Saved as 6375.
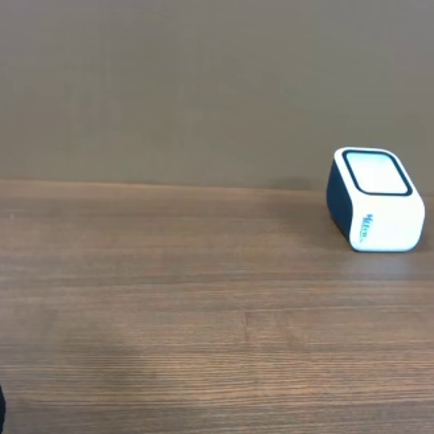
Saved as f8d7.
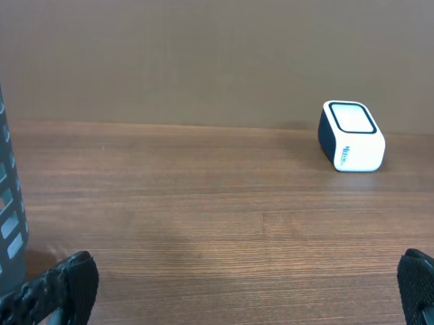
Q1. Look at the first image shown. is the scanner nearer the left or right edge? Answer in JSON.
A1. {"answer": "right"}

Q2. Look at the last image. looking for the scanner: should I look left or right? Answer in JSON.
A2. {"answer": "right"}

